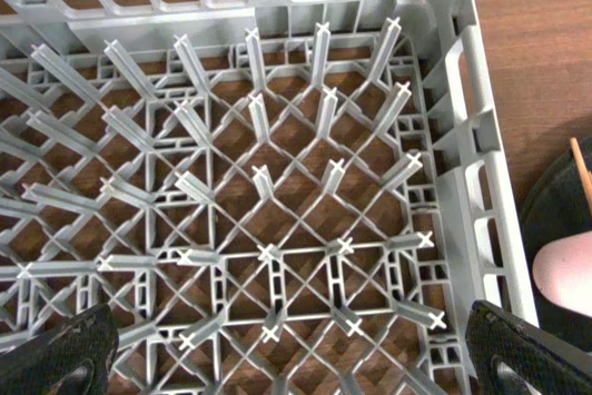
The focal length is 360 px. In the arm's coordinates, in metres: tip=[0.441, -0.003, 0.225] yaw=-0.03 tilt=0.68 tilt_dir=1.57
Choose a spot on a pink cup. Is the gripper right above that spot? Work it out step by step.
Pink cup: at (591, 266)
Spot straight below the gripper: (298, 293)
Error right in the image ≈ 0.199 m
Error up in the image ≈ 0.022 m
Image right, in the arm's axes = (cos(yaw), sin(yaw)) = (cos(-0.03), sin(-0.03)) = (1.000, -0.030)
Image up, in the arm's axes = (-sin(yaw), cos(yaw)) = (0.030, 1.000)
Move = error right × image right + error up × image up = 0.199 × (1.000, -0.030) + 0.022 × (0.030, 1.000) = (0.200, 0.016) m
Goal = tip + move = (0.441, -0.003) + (0.200, 0.016) = (0.641, 0.013) m
Distance to move = √(0.200² + 0.016²) = 0.201 m
Lined up (within 0.02 m)? 0.201 ≥ 0.02, so no
